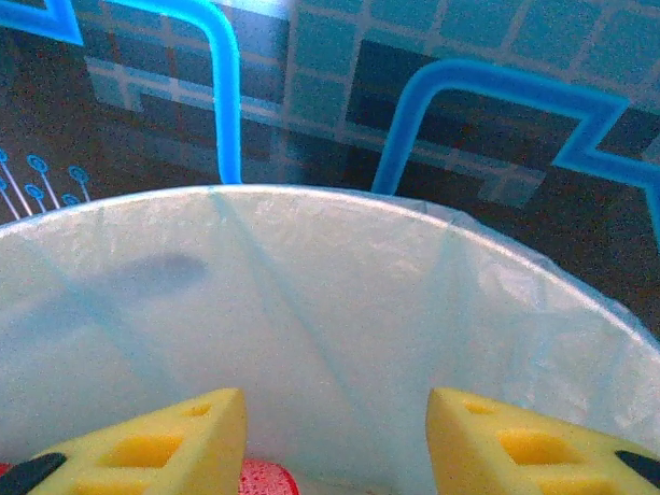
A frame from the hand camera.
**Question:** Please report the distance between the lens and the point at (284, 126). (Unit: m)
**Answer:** 0.282 metres

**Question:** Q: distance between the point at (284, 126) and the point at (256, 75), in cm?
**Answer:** 3.7 centimetres

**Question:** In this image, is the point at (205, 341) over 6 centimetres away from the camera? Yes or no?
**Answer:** Yes

